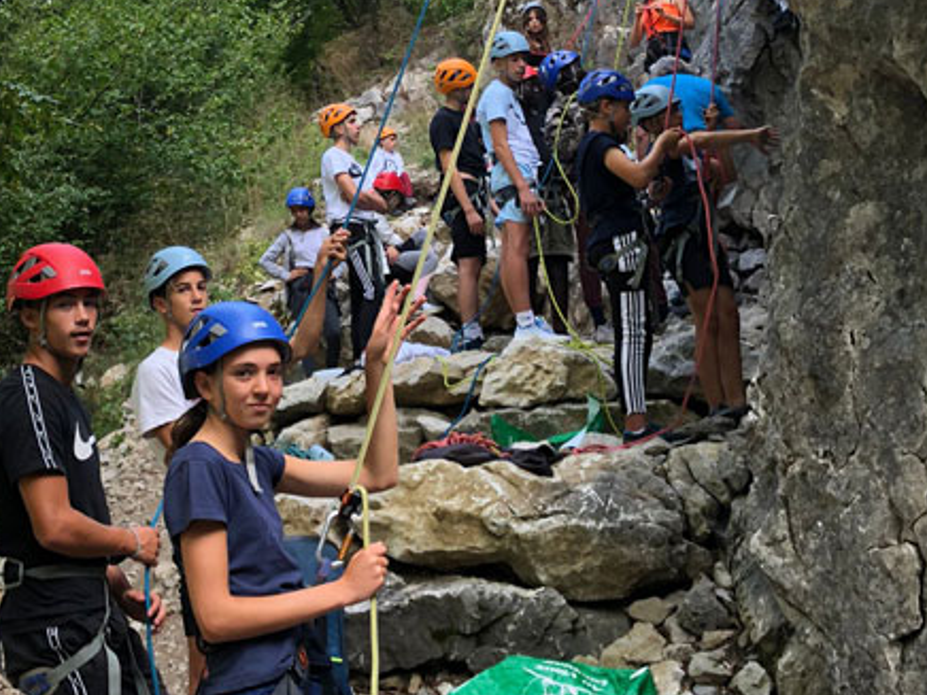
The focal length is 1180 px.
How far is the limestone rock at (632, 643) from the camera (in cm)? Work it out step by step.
Endpoints: (602, 650), (666, 646)
Real size ≈ 29.4 cm
Apparent size = √((666 - 602)² + (650 - 646)²) = 64 px
Depth = focal length × real size / apparent size = 1180 × 29.4 / 64 = 542.1 cm
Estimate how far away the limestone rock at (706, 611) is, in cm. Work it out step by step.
Endpoints: (696, 581), (729, 629)
Real size ≈ 25.9 cm
Apparent size = √((729 - 696)² + (629 - 581)²) = 58 px
Depth = focal length × real size / apparent size = 1180 × 25.9 / 58 = 526.9 cm
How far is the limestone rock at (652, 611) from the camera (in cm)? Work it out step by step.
Endpoints: (629, 605), (670, 614)
Real size ≈ 19.5 cm
Apparent size = √((670 - 629)² + (614 - 605)²) = 42 px
Depth = focal length × real size / apparent size = 1180 × 19.5 / 42 = 547.9 cm
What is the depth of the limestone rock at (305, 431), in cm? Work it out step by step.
Endpoints: (276, 436), (328, 429)
Real size ≈ 35.3 cm
Apparent size = √((328 - 276)² + (436 - 429)²) = 52 px
Depth = focal length × real size / apparent size = 1180 × 35.3 / 52 = 801.0 cm
